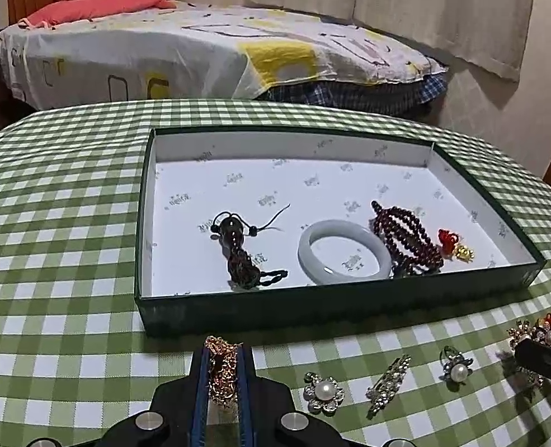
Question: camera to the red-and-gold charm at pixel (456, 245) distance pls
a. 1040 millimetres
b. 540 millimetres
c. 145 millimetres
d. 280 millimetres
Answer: d. 280 millimetres

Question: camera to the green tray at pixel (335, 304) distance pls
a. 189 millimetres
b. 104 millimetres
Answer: a. 189 millimetres

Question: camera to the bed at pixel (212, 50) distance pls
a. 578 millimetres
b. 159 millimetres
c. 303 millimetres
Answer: a. 578 millimetres

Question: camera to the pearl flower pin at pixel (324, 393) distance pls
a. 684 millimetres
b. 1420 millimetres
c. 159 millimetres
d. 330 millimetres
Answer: c. 159 millimetres

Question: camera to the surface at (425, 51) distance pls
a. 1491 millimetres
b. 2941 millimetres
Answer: a. 1491 millimetres

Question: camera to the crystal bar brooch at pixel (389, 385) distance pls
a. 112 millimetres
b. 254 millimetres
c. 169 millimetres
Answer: c. 169 millimetres

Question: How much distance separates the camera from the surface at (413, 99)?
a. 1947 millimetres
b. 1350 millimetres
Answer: b. 1350 millimetres

